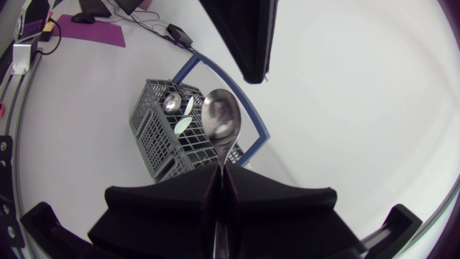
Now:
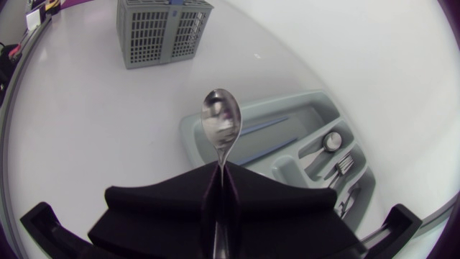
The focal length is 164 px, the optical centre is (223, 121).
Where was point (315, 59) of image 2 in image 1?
[287, 155]
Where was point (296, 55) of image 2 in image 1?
[271, 148]
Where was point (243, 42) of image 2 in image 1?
hidden
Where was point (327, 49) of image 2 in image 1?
[300, 149]
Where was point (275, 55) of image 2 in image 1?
[259, 157]
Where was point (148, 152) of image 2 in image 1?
out of view
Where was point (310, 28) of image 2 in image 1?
[289, 128]
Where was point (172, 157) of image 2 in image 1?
out of view
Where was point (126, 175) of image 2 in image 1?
out of view
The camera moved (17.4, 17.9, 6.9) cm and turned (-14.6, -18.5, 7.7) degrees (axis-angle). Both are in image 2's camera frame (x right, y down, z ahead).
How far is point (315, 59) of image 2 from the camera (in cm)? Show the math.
Same point in image 1: (287, 155)
Lens distortion: too large to triangulate
Estimated depth ≈ 54.3 cm
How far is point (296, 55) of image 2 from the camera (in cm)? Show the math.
Same point in image 1: (271, 148)
Lens distortion: too large to triangulate
Estimated depth ≈ 60.0 cm
